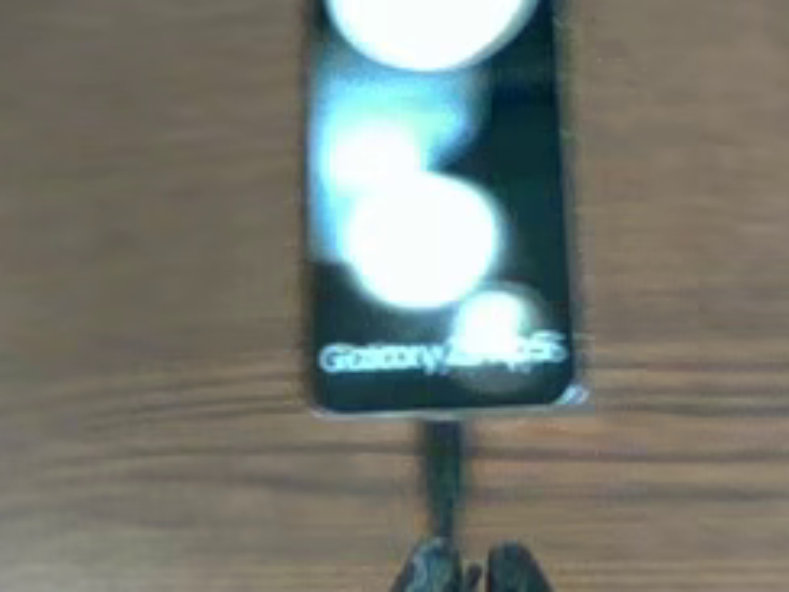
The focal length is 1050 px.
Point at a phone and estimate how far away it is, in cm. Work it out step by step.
Pixel: (438, 166)
Endpoints: (307, 117), (562, 104)
Apparent size = √((562 − 307)² + (117 − 104)²) = 255 px
Actual size ≈ 6.9 cm
Depth = focal length × actual size / apparent size = 1050 × 6.9 / 255 = 28.4 cm
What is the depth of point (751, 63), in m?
0.265
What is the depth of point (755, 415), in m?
0.246
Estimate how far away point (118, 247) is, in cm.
29.7
